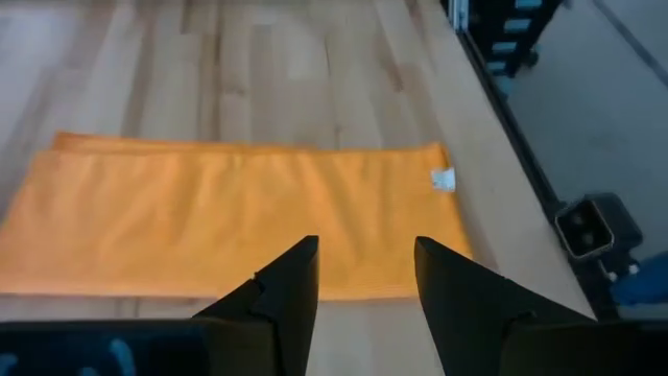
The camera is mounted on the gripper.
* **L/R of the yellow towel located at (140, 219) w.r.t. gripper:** left
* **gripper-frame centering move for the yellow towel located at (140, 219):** left by 18.3 cm and down by 6.9 cm
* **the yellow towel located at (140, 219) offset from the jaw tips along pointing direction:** 17.1 cm
